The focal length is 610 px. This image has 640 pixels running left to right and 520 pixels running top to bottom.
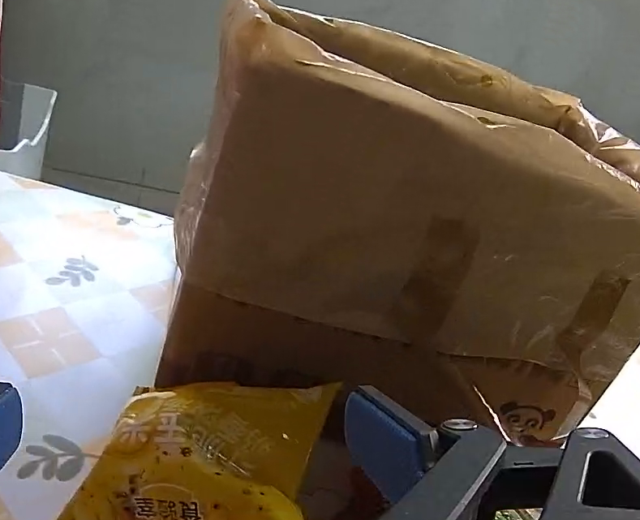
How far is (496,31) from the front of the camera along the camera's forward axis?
58.91 inches

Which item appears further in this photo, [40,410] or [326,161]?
[40,410]

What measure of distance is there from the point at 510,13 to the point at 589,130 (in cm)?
120.1

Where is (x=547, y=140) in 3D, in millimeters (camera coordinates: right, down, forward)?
(113, -56, 280)

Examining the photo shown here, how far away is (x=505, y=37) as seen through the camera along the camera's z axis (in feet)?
4.963

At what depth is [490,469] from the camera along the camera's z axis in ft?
0.295

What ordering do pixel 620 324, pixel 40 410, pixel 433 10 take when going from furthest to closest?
pixel 433 10 → pixel 620 324 → pixel 40 410

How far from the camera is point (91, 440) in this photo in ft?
1.017

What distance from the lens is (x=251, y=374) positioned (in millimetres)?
341

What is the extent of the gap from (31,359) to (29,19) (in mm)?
1208

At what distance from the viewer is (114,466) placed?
246 millimetres

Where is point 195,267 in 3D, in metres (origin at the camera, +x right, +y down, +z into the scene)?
(-0.063, 0.004, 0.301)

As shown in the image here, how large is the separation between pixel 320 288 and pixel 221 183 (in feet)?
0.242

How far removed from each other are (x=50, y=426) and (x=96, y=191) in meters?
1.334

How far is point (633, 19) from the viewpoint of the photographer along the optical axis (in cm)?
154.4

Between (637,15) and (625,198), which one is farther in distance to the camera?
(637,15)

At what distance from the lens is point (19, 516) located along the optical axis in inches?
9.97

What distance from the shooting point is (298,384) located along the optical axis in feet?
1.131

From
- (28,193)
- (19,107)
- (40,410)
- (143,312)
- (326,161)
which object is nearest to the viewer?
(326,161)

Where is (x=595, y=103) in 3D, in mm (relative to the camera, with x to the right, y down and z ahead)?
(859, -456, 1673)

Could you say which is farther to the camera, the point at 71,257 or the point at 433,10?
the point at 433,10

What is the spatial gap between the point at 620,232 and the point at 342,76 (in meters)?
0.175

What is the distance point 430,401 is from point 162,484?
6.83 inches
